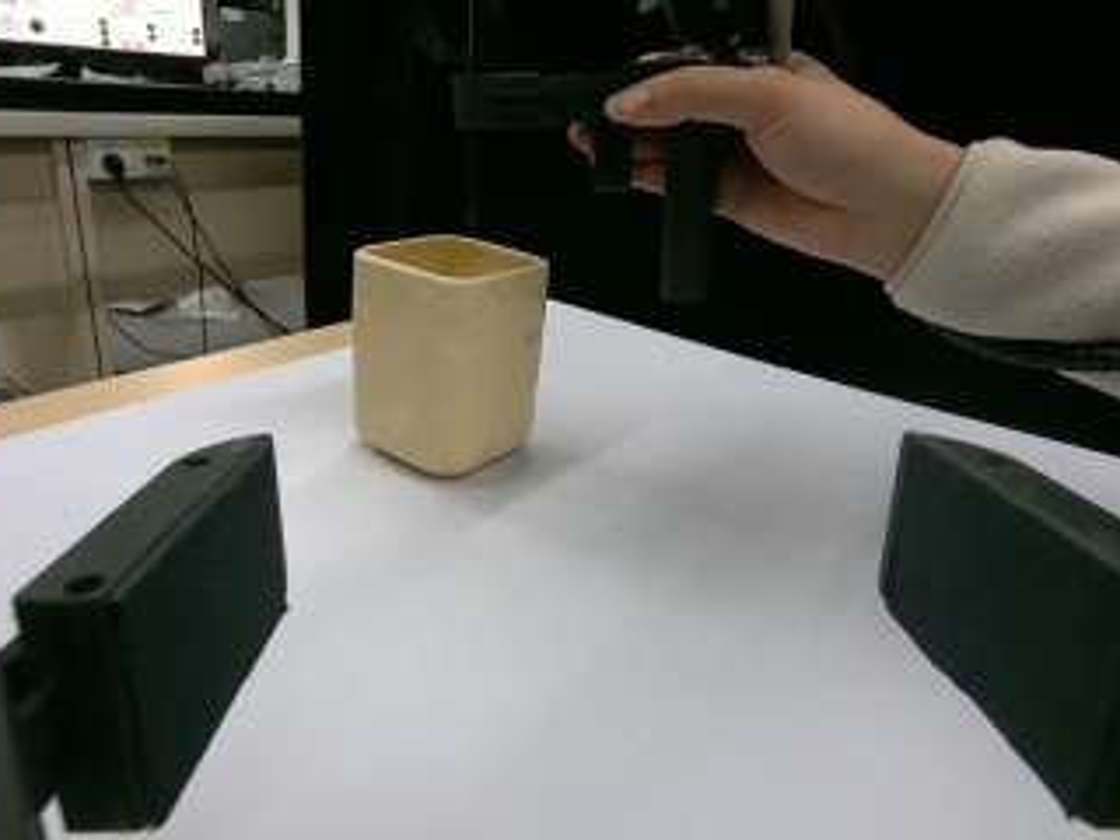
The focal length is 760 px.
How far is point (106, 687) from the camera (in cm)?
6.5
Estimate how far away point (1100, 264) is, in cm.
28.4
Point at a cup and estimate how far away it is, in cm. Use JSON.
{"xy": [449, 288], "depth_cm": 35.5}
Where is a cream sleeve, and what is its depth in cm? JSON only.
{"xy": [1079, 250], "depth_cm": 28.5}
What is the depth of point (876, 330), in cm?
99.2
